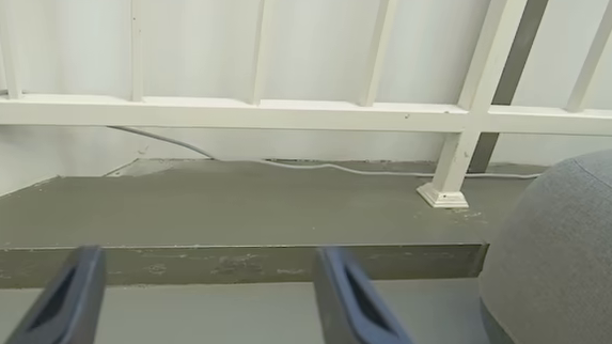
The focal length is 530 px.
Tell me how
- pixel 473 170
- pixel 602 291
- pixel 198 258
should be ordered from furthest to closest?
1. pixel 473 170
2. pixel 198 258
3. pixel 602 291

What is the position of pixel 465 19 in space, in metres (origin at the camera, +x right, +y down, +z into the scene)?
(0.306, -0.299, 1.156)

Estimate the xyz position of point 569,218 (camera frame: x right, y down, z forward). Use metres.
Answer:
(0.282, 0.053, 0.631)

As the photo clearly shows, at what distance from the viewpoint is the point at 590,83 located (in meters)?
1.035

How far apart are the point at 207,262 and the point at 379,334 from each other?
753 millimetres

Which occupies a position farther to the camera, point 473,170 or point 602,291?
point 473,170

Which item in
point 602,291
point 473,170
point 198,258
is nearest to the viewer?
point 602,291

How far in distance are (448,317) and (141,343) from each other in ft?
1.564

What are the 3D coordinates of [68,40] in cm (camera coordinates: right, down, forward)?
(-40.4, -23.2, 86.1)

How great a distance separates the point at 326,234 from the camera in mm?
890

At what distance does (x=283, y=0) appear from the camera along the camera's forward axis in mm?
1025

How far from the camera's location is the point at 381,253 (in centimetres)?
90.2

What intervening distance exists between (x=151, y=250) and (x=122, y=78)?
1.277 feet

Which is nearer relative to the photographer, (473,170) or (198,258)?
(198,258)

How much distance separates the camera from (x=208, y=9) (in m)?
0.995

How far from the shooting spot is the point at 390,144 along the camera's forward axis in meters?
1.203

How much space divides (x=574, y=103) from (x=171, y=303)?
0.804m

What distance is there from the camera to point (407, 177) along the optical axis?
1155 millimetres

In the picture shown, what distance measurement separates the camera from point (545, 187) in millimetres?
683

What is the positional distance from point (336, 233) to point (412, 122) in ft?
0.758

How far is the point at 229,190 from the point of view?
3.238 ft

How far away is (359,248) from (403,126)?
228mm
